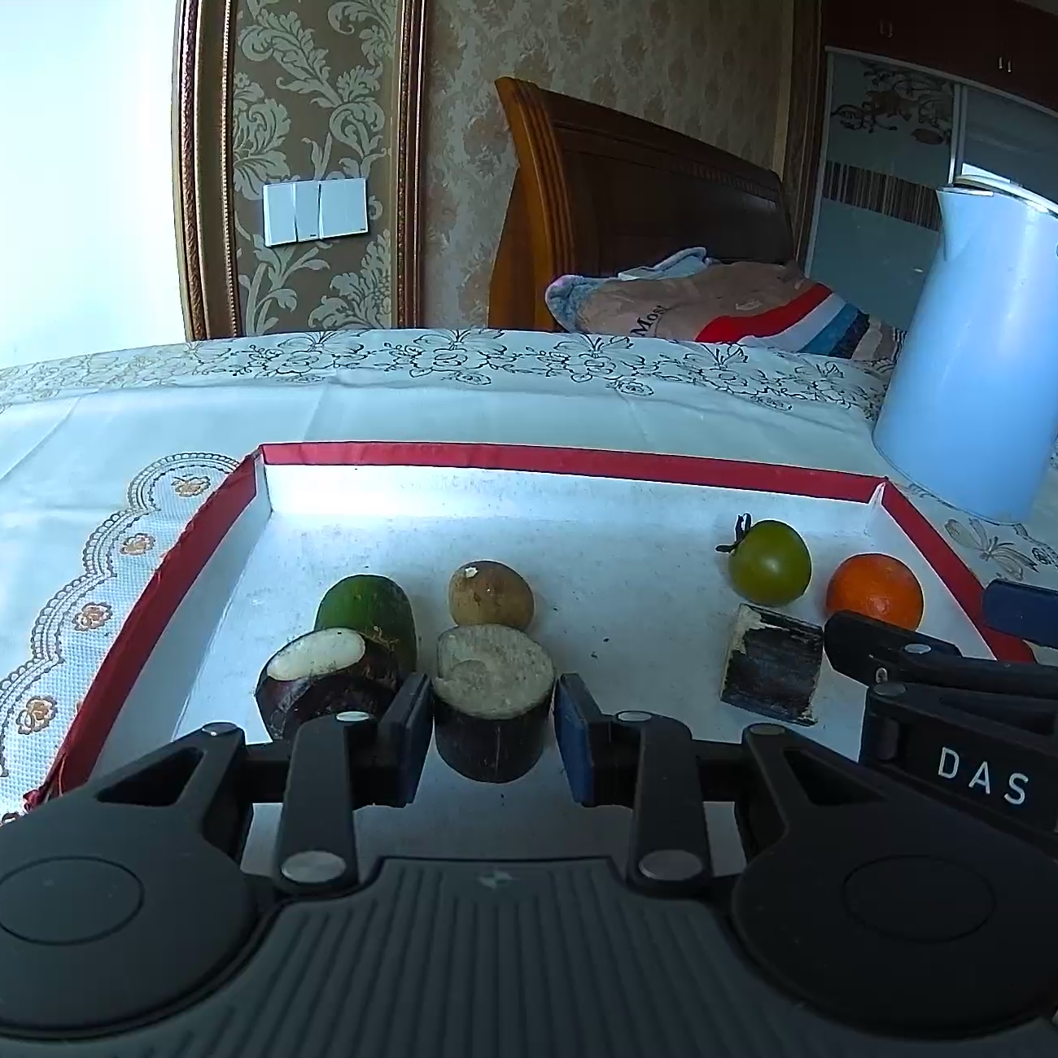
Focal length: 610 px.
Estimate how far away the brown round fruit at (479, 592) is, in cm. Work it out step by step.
Actual size ≈ 2.9 cm
Endpoints: (449, 590), (534, 598)
Size in the image = sqrt((534 - 449)^2 + (598 - 590)^2) = 85 px
Distance from the camera = focal length * actual size / size in the image = 610 * 2.9 / 85 = 20.8 cm
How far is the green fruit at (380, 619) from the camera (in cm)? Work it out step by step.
Actual size ≈ 3.3 cm
Endpoints: (327, 590), (416, 639)
Size in the image = sqrt((416 - 327)^2 + (639 - 590)^2) = 102 px
Distance from the camera = focal length * actual size / size in the image = 610 * 3.3 / 102 = 19.7 cm
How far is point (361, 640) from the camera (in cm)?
15.7
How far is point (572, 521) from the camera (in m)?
0.276
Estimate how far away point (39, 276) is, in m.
0.548
